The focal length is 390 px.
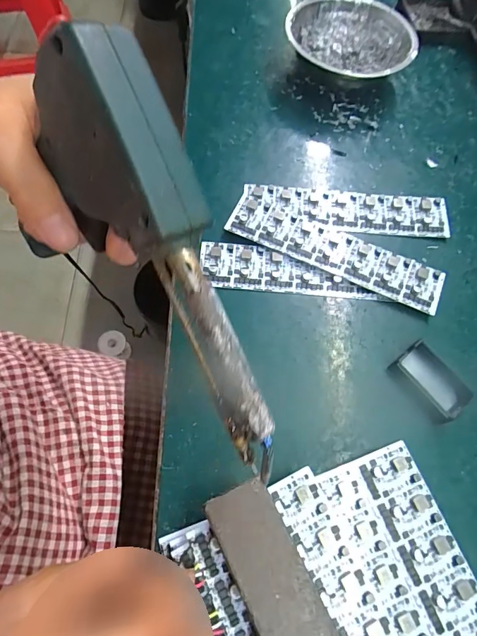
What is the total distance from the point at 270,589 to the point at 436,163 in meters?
0.370

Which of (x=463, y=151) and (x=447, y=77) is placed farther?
(x=447, y=77)

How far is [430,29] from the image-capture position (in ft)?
1.456

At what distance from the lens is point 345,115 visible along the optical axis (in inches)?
15.18

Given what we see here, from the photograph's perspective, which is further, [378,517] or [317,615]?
[378,517]

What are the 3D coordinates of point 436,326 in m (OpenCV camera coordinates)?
(0.152, 0.006, 0.302)

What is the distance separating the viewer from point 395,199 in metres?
0.344

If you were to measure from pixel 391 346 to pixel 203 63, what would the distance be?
33.3 centimetres

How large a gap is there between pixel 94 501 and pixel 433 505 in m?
0.255

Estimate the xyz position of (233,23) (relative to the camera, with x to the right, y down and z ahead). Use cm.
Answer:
(-0.6, -31.0, 41.6)

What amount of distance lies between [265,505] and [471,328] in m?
0.212

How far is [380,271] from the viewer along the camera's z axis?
0.311 meters

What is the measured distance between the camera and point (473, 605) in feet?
0.740

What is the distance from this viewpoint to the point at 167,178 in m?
0.140

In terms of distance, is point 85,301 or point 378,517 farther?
point 85,301

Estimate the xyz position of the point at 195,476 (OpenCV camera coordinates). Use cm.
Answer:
(-2.8, 10.0, 25.0)

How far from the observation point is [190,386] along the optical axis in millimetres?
274

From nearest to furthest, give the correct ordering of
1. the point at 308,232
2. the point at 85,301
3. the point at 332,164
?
the point at 308,232, the point at 332,164, the point at 85,301

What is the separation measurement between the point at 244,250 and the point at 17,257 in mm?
980

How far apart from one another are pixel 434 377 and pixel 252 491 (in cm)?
16.3

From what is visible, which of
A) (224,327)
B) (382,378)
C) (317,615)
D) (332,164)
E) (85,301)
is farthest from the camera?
(85,301)

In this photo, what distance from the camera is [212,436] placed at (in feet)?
0.856

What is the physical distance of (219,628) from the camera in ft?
0.664
